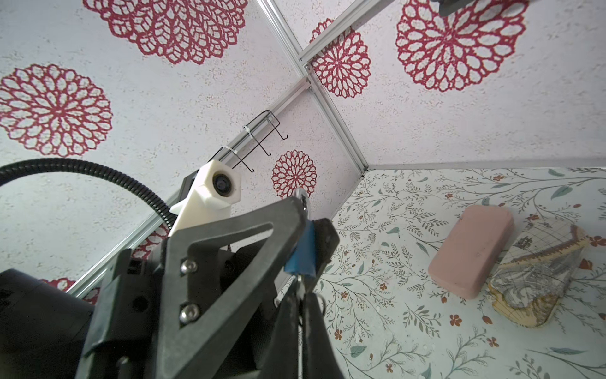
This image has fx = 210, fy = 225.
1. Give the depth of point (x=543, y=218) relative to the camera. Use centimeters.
Approximately 34.8 centimeters.
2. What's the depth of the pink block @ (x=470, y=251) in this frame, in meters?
0.351 meters or so.
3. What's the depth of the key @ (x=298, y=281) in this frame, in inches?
I'd estimate 3.8 inches.
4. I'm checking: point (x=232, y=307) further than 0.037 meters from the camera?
Yes.
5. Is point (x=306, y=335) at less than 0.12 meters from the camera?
Yes.
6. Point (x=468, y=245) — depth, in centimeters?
Depth: 36.0 centimeters.
